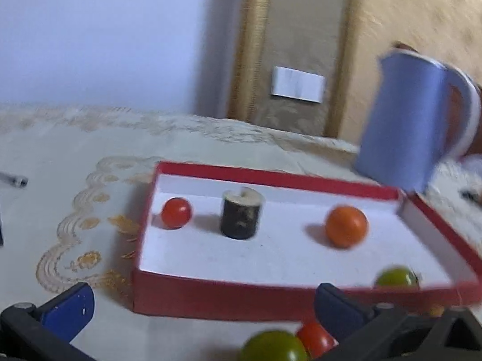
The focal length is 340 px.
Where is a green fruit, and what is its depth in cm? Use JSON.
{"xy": [396, 278], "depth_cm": 21.3}
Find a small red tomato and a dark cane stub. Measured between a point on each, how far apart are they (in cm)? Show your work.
Small red tomato: at (175, 212), depth ≈ 28.6 cm
Dark cane stub: at (242, 213), depth ≈ 27.6 cm
Gap across the image ≈ 5.6 cm
Depth gap = 28.6 − 27.6 = 1.0 cm
Total distance = √(gap across the image² + depth gap²) = √(5.6² + 1.0²) = 5.7 cm
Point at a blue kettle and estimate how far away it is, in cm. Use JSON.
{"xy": [412, 127], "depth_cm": 45.4}
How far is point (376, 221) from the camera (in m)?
0.36
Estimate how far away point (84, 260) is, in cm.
23.3
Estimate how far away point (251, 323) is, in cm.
20.1
